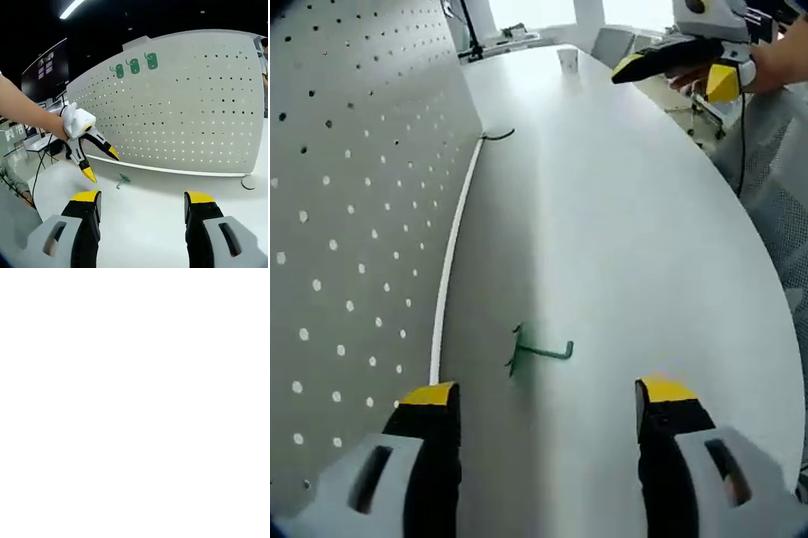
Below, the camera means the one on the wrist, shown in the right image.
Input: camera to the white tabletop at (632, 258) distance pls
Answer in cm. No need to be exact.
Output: 20 cm
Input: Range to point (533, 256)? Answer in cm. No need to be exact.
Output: 22 cm
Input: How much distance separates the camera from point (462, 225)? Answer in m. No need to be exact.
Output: 0.26 m
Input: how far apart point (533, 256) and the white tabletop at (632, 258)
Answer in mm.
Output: 90 mm
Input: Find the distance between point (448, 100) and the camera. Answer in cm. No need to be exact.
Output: 23 cm
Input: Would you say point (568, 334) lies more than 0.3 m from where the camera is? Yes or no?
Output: no
